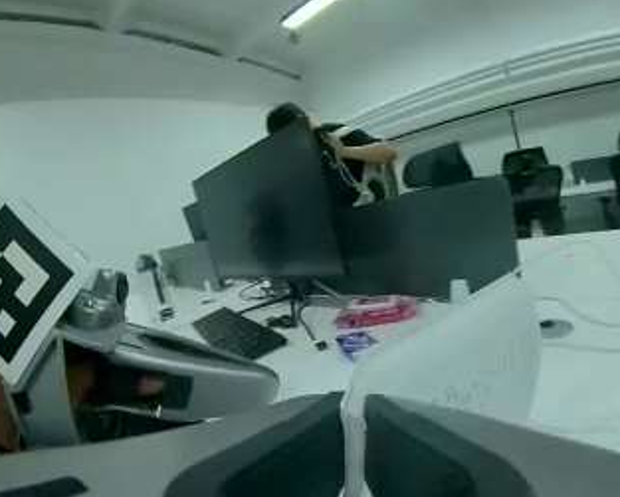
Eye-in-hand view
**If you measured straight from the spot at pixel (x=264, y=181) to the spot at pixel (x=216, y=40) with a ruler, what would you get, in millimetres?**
It's about 3696 mm.

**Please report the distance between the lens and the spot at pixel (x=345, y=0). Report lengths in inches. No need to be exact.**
It's about 110 in away.

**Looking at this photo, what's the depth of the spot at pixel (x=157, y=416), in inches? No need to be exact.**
Roughly 6 in from the viewpoint.

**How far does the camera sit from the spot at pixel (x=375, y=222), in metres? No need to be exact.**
0.68 m from the camera.

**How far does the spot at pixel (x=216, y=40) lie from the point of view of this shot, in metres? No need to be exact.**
Depth: 3.30 m.

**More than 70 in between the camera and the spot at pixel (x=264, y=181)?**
No

